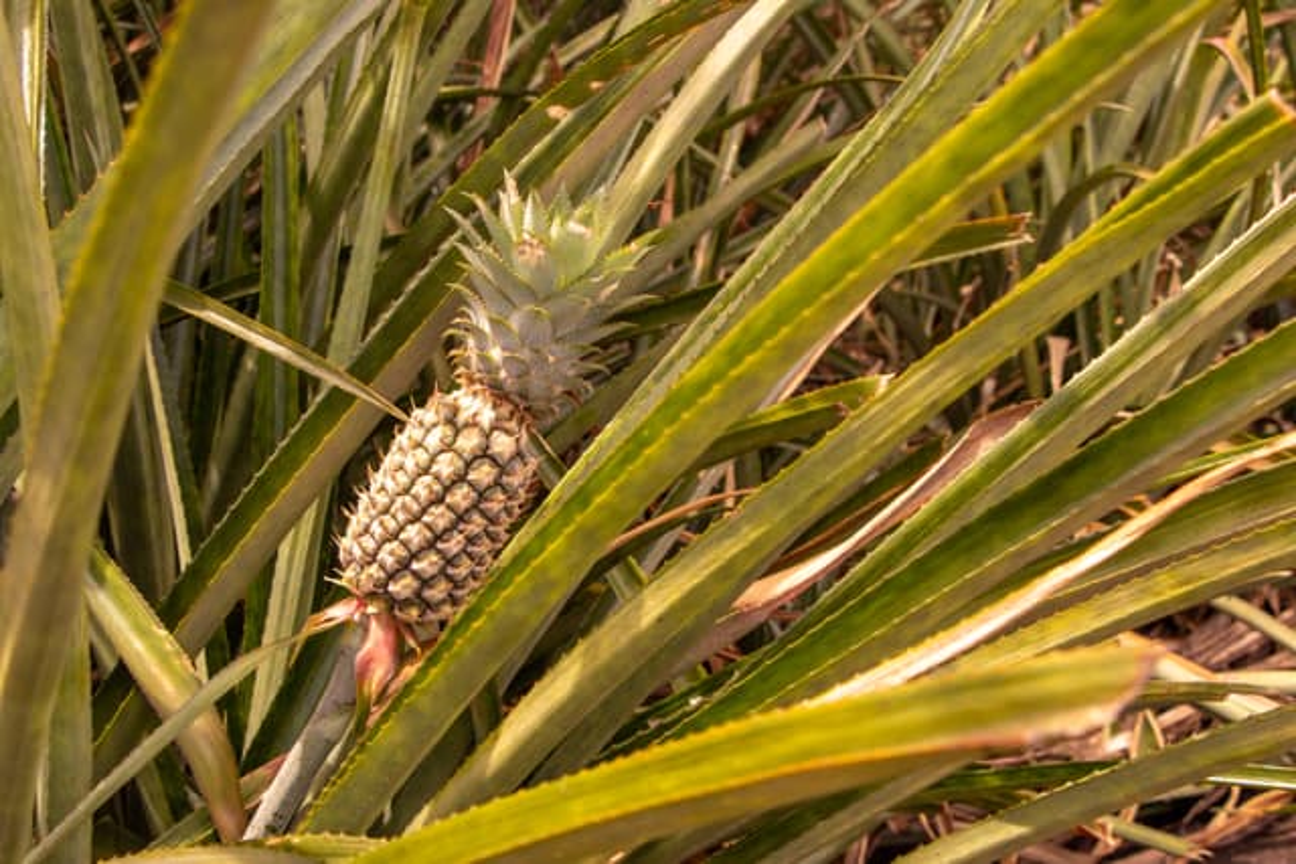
> Depth estimate for the pineapple at <489, 411>, please. Give it in centimetres. Just the number.
112.9
> depth from camera for the pineapple crown
Give it in centimetres. Just the number.
112.8
> Determine whether the point at <63, 399> is positioned at a distance of less than 100 cm from the camera. Answer yes or no.
Yes
> Judge whether the point at <1056, 85> lies more than 190 cm away from the camera. Answer yes or no.
No
> Is the point at <1029, 707> nearer to the point the photo was taken from than the point at <480, 399>? Answer yes or no.
Yes
> Distance of the pineapple at <489, 411> relative to the pineapple crown at <539, 298>? Give it in centimetres. Just the number.
7.0
